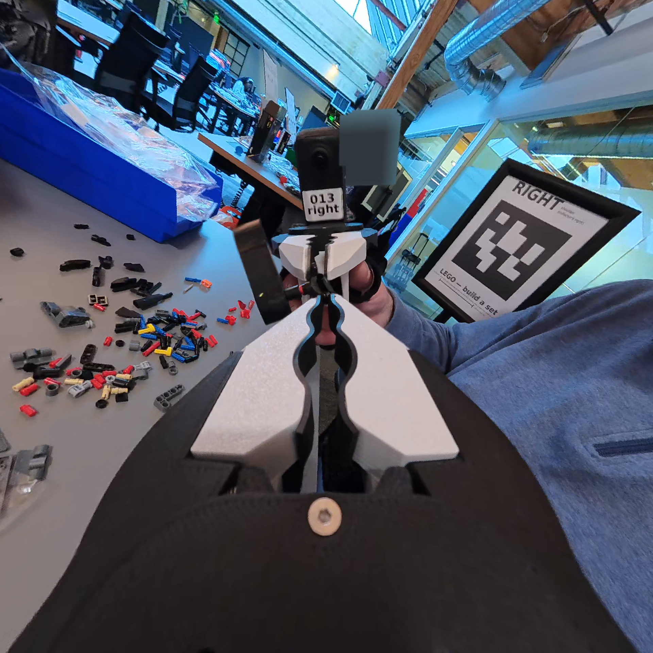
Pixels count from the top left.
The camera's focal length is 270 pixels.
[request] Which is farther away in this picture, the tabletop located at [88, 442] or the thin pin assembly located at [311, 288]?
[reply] the tabletop
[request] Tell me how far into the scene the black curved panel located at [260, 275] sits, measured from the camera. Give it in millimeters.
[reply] 147 millimeters
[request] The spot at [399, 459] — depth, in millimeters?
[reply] 63 millimeters
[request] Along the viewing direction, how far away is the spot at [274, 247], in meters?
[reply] 0.218 meters
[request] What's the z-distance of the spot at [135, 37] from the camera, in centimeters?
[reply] 160.7 centimeters
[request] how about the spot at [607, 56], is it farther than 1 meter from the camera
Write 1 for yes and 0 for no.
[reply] 1
